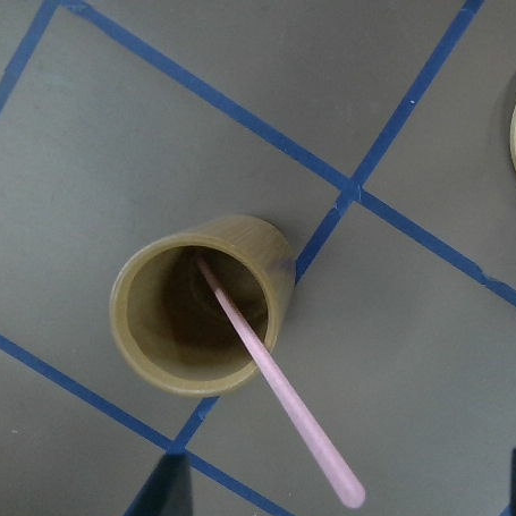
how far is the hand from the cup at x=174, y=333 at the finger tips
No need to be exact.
176 millimeters

